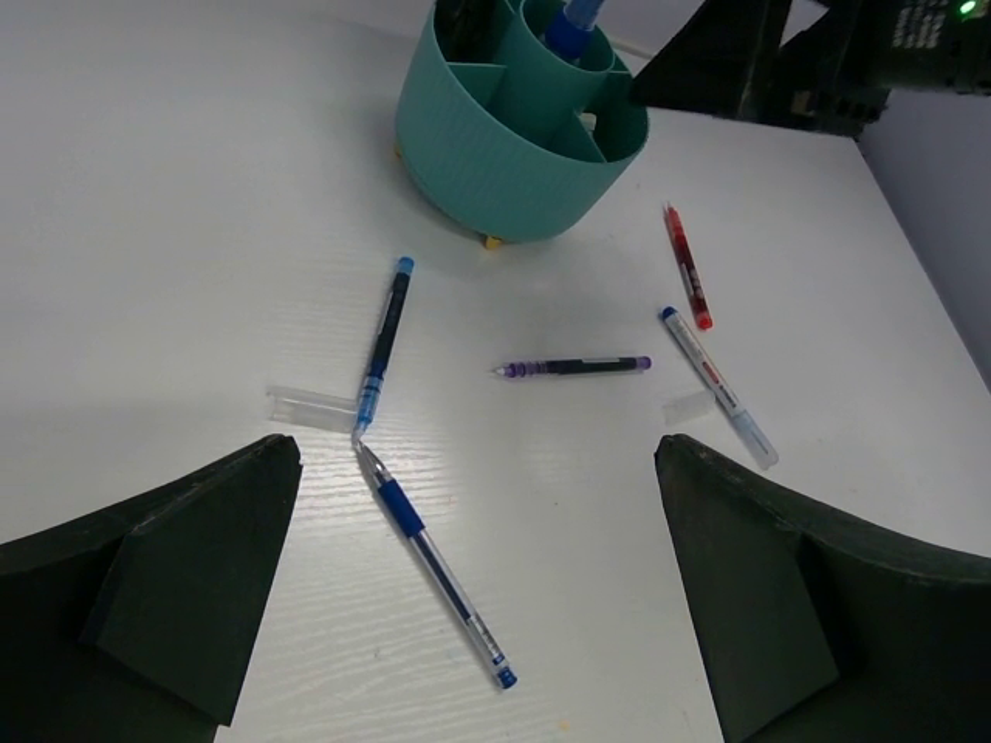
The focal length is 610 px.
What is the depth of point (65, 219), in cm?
28.8
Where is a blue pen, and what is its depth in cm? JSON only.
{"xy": [390, 494], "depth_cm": 29.3}
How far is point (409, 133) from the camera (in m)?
0.36
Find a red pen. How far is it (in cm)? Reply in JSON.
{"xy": [689, 274], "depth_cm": 47.7}
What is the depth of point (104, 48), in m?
0.34
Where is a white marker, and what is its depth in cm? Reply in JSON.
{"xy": [740, 418], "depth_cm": 43.1}
